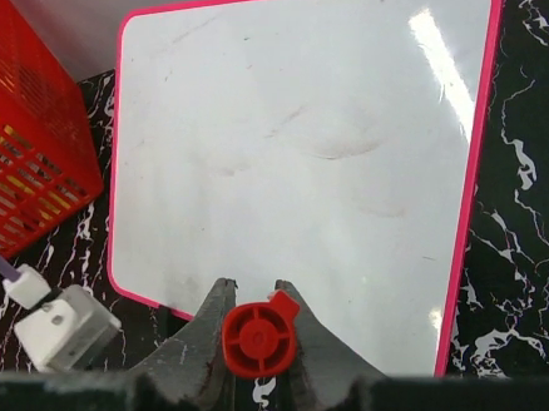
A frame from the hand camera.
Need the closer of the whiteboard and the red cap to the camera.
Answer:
The red cap
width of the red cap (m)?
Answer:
~0.014 metres
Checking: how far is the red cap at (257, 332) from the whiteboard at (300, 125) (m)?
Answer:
~0.261 metres
